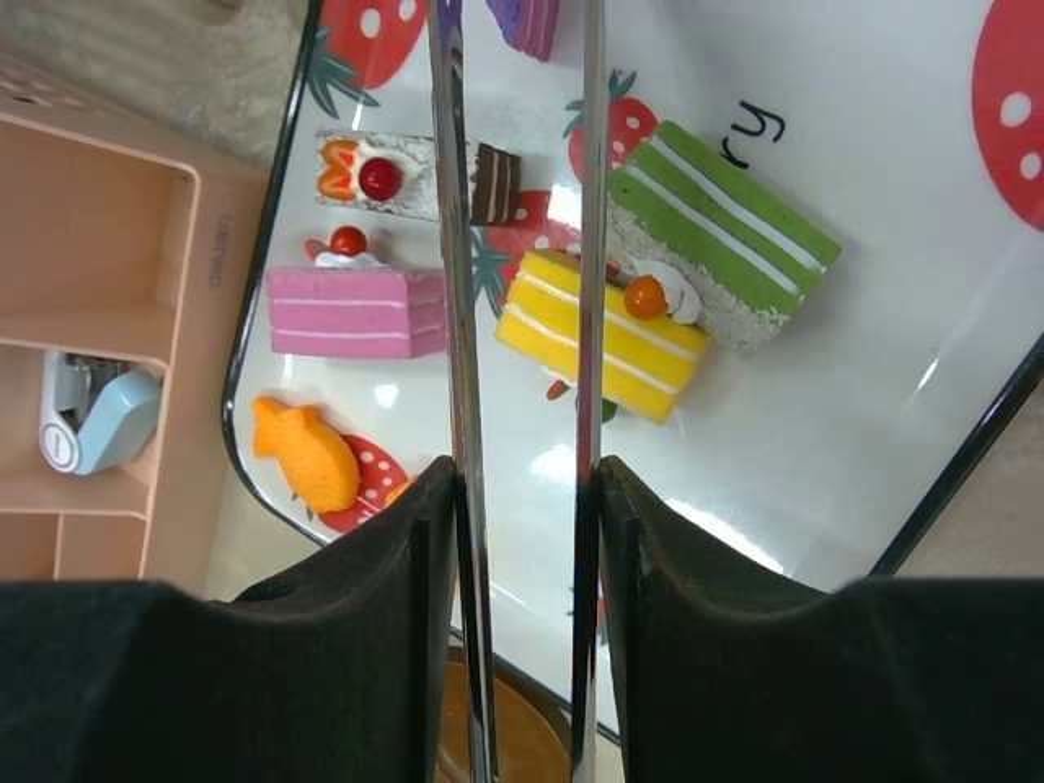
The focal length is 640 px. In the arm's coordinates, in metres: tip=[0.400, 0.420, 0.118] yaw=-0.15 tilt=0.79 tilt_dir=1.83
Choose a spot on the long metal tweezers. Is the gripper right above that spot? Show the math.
Long metal tweezers: pixel (473, 563)
Going straight down, the gripper lands at: (616, 407)
Gap right in the picture ≈ -0.001 m
Gap up in the picture ≈ -0.013 m
Picture right, in the arm's axes = (cos(yaw), sin(yaw)) = (cos(-0.15), sin(-0.15)) = (0.989, -0.149)
Picture up, in the arm's axes = (-sin(yaw), cos(yaw)) = (0.149, 0.989)
Move = gap right × picture right + gap up × picture up = -0.001 × (0.989, -0.149) + (-0.013) × (0.149, 0.989) = (-0.003, -0.013) m
Target = tip + move = (0.400, 0.420) + (-0.003, -0.013) = (0.397, 0.407) m
Distance to move = √((-0.003)² + (-0.013)²) = 0.013 m
Lined up (within 0.02 m)? 0.013 < 0.02, so yes
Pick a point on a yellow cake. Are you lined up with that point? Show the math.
Yellow cake: pixel (654, 354)
Going straight down, the gripper lands at: (616, 407)
Gap right in the picture ≈ 0.016 m
Gap up in the picture ≈ 0.021 m
Picture right, in the arm's axes = (cos(yaw), sin(yaw)) = (cos(-0.15), sin(-0.15)) = (0.989, -0.149)
Picture up, in the arm's axes = (-sin(yaw), cos(yaw)) = (0.149, 0.989)
Move = gap right × picture right + gap up × picture up = 0.016 × (0.989, -0.149) + 0.021 × (0.149, 0.989) = (0.019, 0.018) m
Target = tip + move = (0.400, 0.420) + (0.019, 0.018) = (0.419, 0.438) m
Distance to move = √(0.019² + 0.018²) = 0.026 m
Lined up (within 0.02 m)? 0.026 ≥ 0.02, so no
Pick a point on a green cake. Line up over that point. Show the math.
Green cake: pixel (687, 211)
Going straight down, the gripper lands at: (616, 407)
Gap right in the picture ≈ 0.026 m
Gap up in the picture ≈ 0.062 m
Picture right, in the arm's axes = (cos(yaw), sin(yaw)) = (cos(-0.15), sin(-0.15)) = (0.989, -0.149)
Picture up, in the arm's axes = (-sin(yaw), cos(yaw)) = (0.149, 0.989)
Move = gap right × picture right + gap up × picture up = 0.026 × (0.989, -0.149) + 0.062 × (0.149, 0.989) = (0.035, 0.057) m
Target = tip + move = (0.400, 0.420) + (0.035, 0.057) = (0.435, 0.477) m
Distance to move = √(0.035² + 0.057²) = 0.067 m
Already lined up (within 0.02 m)? 0.067 ≥ 0.02, so no
